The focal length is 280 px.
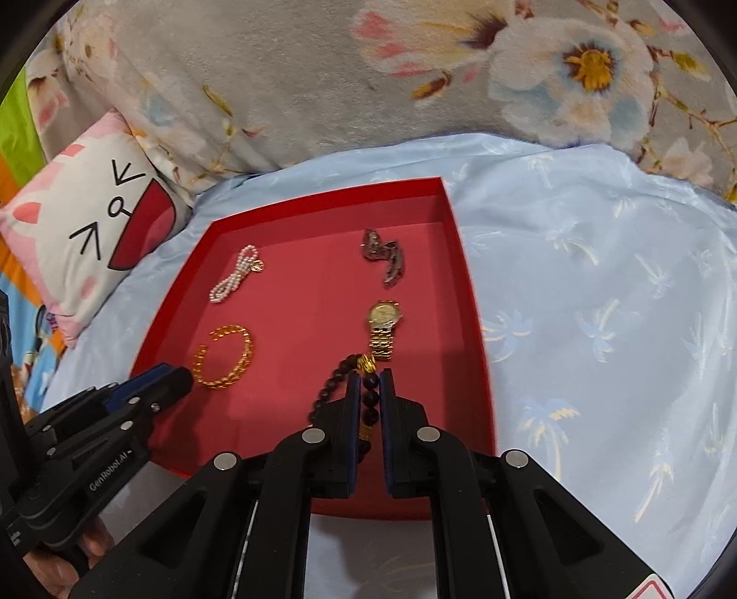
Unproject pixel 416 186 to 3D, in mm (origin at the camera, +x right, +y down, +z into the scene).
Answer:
(40, -108, 231)

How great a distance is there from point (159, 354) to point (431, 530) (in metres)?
0.236

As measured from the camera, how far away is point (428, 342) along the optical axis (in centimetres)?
18.6

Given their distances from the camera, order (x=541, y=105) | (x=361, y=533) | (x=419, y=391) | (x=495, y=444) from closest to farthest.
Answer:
(x=495, y=444), (x=361, y=533), (x=419, y=391), (x=541, y=105)

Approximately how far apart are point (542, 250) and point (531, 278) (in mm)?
36

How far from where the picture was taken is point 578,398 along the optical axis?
13.6 cm

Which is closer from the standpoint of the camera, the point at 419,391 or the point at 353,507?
the point at 353,507

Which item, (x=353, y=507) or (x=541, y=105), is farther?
(x=541, y=105)

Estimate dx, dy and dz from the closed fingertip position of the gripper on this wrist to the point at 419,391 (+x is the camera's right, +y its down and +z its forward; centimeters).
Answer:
(2.8, 1.3, 3.8)

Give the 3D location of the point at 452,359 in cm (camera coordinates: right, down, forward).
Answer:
(5.2, 3.1, 17.4)

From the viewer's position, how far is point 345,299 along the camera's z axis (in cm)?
22.3

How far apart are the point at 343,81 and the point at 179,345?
341 millimetres

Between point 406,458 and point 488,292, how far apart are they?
16.1 centimetres

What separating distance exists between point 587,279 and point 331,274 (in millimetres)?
217

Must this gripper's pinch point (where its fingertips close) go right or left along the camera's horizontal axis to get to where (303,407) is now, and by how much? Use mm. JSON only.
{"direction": "left", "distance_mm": 45}

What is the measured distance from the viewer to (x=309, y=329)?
21.3cm

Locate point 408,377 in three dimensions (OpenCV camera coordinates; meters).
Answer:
(0.024, 0.042, 0.174)

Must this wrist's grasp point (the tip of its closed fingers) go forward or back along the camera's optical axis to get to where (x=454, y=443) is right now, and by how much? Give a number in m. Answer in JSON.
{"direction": "back", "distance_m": 0.058}

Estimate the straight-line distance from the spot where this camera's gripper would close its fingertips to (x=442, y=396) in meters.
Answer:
0.055

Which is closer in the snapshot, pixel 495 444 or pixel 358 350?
pixel 495 444

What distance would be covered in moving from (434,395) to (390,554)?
99 mm

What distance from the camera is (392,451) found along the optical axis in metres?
0.072

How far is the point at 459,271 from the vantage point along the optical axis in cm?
17.8

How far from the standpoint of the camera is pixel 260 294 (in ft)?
0.813

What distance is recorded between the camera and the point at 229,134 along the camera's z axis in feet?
1.122

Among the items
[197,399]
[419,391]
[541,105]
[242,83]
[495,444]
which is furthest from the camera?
[242,83]

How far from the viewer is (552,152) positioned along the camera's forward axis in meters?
0.228
